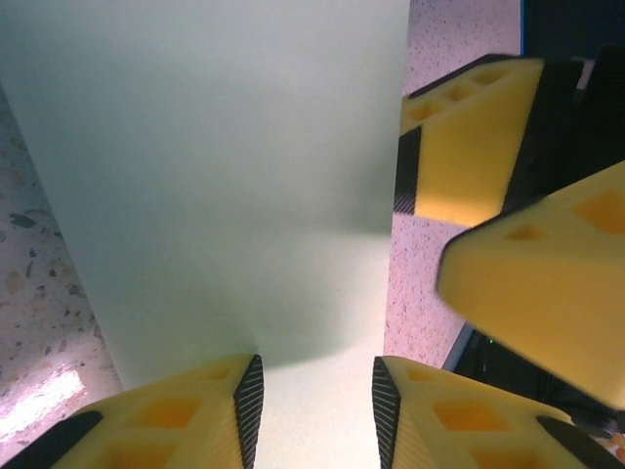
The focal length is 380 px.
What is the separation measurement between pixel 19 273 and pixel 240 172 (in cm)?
6.0

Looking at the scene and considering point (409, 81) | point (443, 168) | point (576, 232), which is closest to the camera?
point (576, 232)

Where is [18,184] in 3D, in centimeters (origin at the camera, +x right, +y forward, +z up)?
(-7.0, 8.9, 1.2)

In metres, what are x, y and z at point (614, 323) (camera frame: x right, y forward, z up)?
(0.049, 0.061, -0.014)

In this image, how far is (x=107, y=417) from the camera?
6.1 cm

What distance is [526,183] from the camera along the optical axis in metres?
0.13

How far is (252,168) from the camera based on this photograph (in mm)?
83

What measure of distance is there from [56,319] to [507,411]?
4.16 inches

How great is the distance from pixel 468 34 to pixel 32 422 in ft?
1.26

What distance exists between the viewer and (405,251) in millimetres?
264

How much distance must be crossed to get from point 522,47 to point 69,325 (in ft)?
1.97

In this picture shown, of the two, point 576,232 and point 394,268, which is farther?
point 394,268

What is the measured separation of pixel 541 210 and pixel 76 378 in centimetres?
12.0

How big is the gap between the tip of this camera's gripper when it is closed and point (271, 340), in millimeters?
14

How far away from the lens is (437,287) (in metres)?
0.08

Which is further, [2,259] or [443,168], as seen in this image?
[443,168]

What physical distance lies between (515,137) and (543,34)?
548mm

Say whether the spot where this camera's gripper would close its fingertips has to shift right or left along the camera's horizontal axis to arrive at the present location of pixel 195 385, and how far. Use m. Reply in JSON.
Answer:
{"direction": "left", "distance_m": 0.023}

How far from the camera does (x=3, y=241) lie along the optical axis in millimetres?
88

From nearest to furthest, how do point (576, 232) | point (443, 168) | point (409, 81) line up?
point (576, 232)
point (443, 168)
point (409, 81)

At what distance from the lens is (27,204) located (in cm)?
9.1

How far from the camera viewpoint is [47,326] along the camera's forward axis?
0.10 meters

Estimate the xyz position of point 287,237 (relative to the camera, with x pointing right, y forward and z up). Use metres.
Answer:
(-0.006, 0.089, -0.001)

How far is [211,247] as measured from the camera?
0.292 ft

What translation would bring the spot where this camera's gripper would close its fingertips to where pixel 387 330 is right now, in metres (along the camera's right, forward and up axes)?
(0.048, 0.159, -0.030)

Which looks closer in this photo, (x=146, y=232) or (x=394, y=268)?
(x=146, y=232)

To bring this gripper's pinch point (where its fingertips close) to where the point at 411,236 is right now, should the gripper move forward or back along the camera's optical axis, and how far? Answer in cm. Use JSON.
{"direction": "forward", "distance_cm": 17.6}
